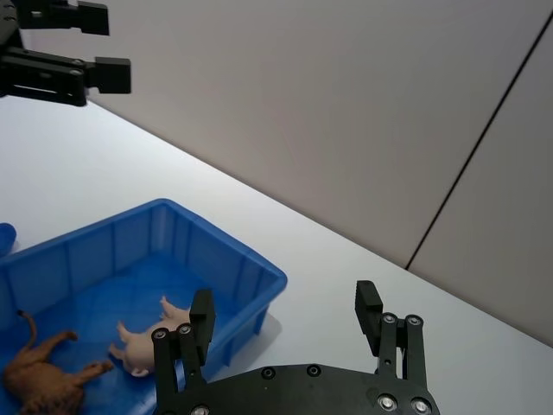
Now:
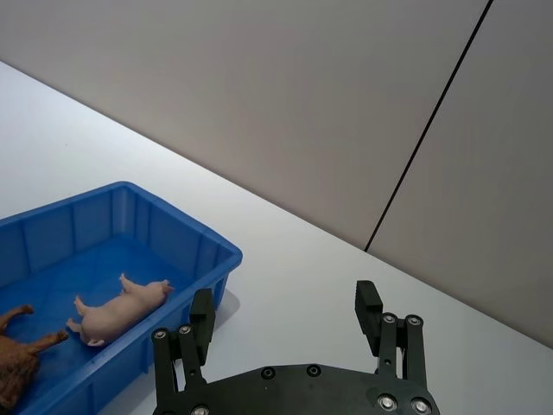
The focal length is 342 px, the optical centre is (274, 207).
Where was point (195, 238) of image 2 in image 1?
[237, 259]
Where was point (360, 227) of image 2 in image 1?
[403, 246]
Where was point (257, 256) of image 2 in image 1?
[295, 275]
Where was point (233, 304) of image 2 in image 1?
[275, 329]
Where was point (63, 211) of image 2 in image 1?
[105, 231]
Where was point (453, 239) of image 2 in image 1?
[505, 260]
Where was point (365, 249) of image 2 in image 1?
[406, 267]
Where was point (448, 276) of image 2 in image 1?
[498, 299]
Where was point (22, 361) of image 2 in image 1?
[69, 395]
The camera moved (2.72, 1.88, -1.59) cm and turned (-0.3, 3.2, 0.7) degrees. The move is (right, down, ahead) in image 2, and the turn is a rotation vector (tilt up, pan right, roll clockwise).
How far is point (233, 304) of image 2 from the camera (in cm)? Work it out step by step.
Match in image 1: (275, 329)
Lens distortion: small
Without the rotation = (275, 329) rotated by (0.3, -3.2, -0.7) degrees = (257, 327)
Parallax in x = 257 − 233 = 24 px
Pixels from centre = 257 − 274 = -17 px
Depth = (focal length × move right − pixels from centre × move ahead) / parallax = (342 × 2.72 − (-17) × (-1.59)) / 24 = (930.24 − 27.03) / 24 = 903.21 / 24 = 37.6 cm
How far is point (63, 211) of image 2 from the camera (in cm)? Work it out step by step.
Match in image 1: (105, 231)
Lens distortion: small
Without the rotation = (105, 231) rotated by (0.3, -3.2, -0.7) degrees = (81, 232)
Parallax in y = 232 − 211 = 21 px
Pixels from centre = 232 − 207 = 25 px
Depth = (focal length × move down − pixels from centre × move ahead) / parallax = (342 × 1.88 − 25 × (-1.59)) / 21 = (642.96 − (-39.75)) / 21 = 682.71 / 21 = 32.5 cm
